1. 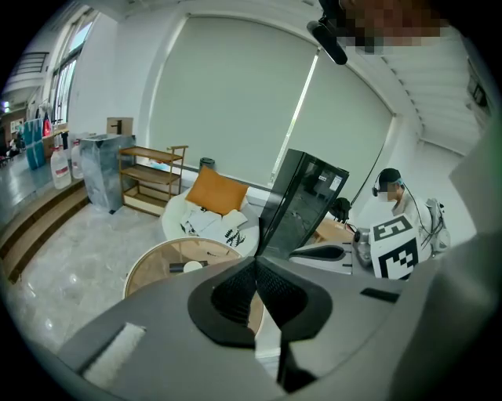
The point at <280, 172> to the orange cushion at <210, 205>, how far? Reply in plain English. Straight-line distance, the point at <280, 172> to the orange cushion at <210, 205>: 71.6 cm.
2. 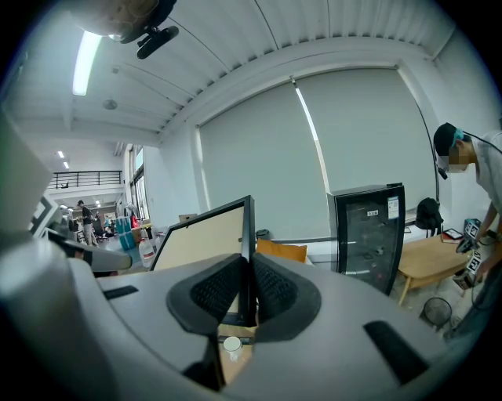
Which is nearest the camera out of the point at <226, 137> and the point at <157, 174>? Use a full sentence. Looking at the point at <226, 137> and the point at <157, 174>, what sits nearer the lens is the point at <226, 137>.
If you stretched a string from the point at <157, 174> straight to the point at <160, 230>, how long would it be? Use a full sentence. The segment joining the point at <157, 174> and the point at <160, 230> has a length of 123.7 cm.
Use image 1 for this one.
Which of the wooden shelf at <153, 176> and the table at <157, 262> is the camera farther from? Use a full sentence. Given the wooden shelf at <153, 176> and the table at <157, 262>, the farther one from the lens is the wooden shelf.
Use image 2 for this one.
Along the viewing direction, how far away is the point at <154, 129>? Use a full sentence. The distance from the camera to the point at <154, 129> is 176.5 cm.
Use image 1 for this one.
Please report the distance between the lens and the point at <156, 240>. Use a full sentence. Relative to the camera, the point at <156, 240> sits at a depth of 87.7 cm.
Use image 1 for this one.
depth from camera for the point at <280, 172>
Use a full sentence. From the lens, the point at <280, 172> is about 103.2 cm away.
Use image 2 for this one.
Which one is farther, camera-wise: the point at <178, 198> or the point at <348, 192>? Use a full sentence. Of the point at <178, 198> and the point at <348, 192>, the camera is farther from the point at <178, 198>.
